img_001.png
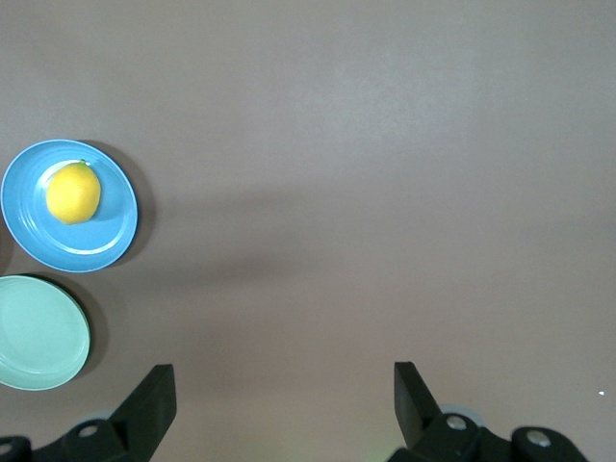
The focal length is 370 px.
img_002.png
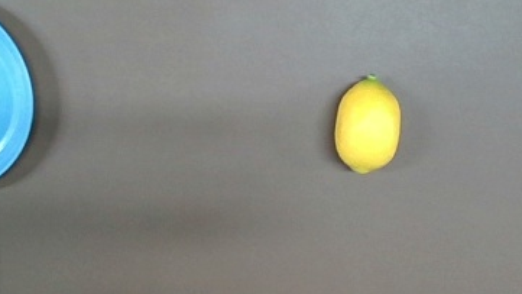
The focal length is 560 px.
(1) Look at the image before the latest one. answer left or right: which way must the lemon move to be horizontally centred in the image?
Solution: right
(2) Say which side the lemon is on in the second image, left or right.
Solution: right
